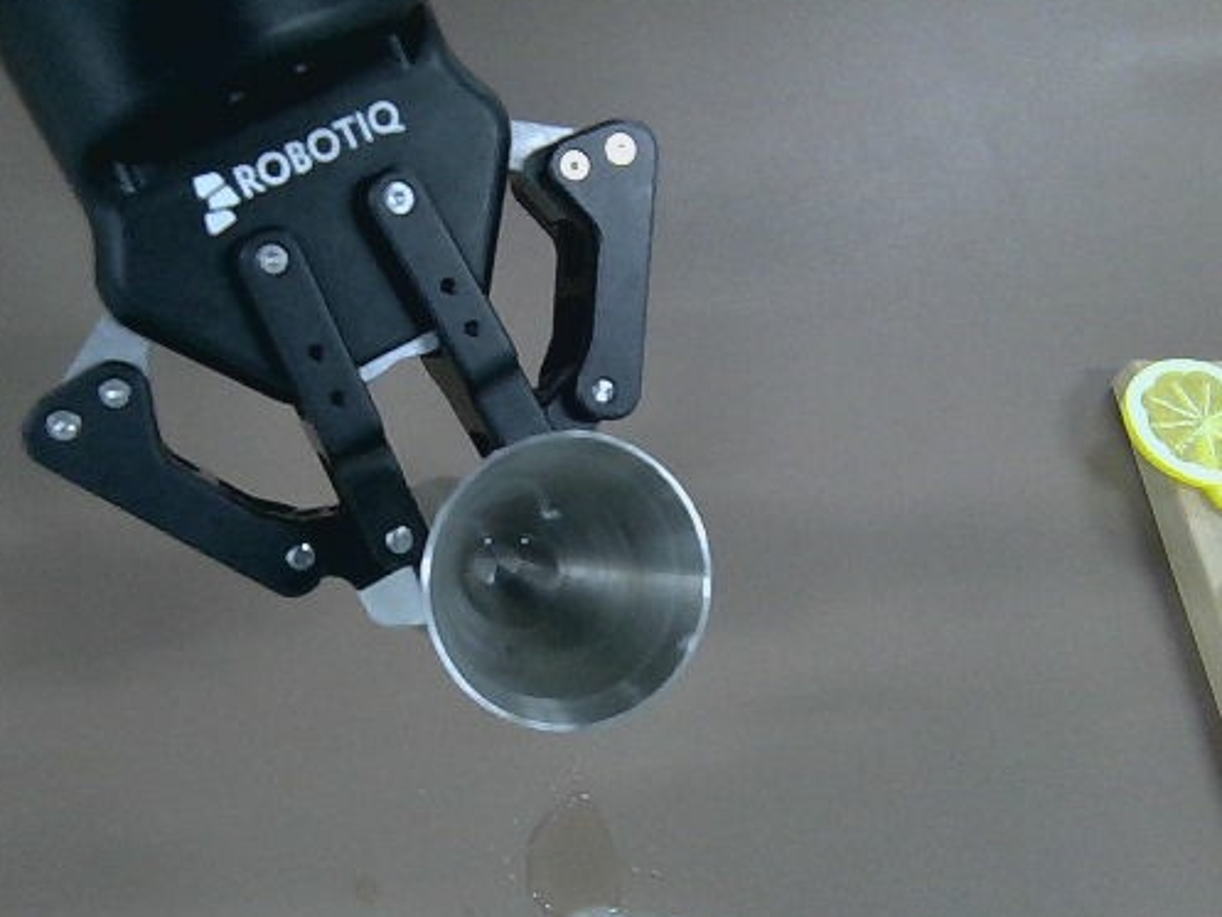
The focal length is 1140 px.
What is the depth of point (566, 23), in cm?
53.0
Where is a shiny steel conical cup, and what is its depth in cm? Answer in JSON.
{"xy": [566, 564], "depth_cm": 21.4}
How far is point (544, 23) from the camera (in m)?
0.529
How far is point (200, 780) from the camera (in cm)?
35.8
